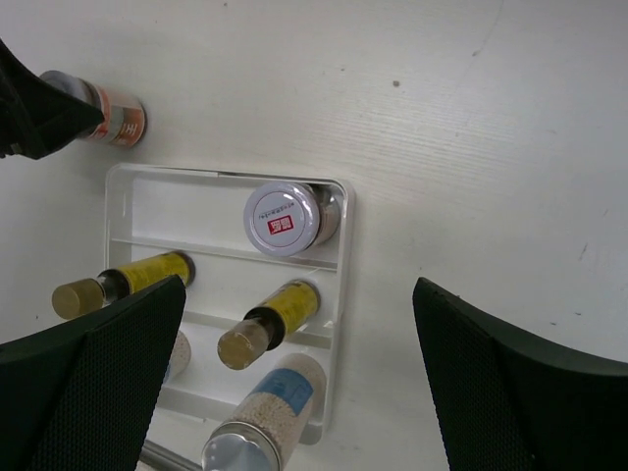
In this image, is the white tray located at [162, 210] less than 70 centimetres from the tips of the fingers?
yes
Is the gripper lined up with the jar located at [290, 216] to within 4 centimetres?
no
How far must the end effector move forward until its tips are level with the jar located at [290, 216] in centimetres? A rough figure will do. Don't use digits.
thirteen centimetres
